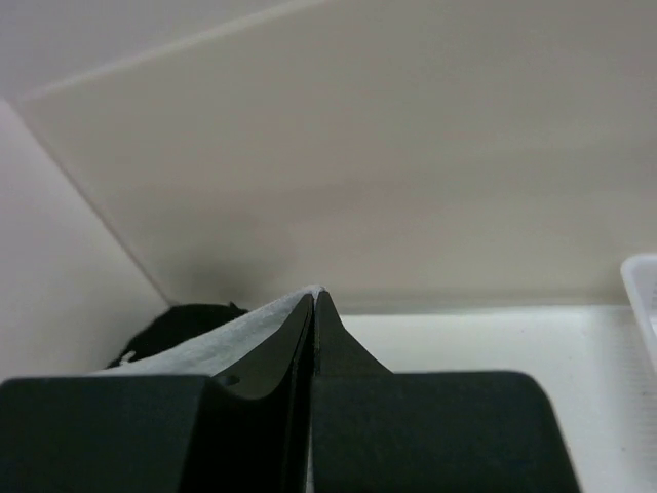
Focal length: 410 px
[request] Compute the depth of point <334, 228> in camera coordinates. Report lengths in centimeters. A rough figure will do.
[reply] 70 centimeters
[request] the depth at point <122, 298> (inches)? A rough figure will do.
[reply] 37 inches
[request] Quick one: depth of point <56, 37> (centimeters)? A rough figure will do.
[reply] 58 centimeters
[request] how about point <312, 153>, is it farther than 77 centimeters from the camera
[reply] no
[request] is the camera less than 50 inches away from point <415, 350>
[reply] yes
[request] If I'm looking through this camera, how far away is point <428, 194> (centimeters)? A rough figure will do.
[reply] 60 centimeters
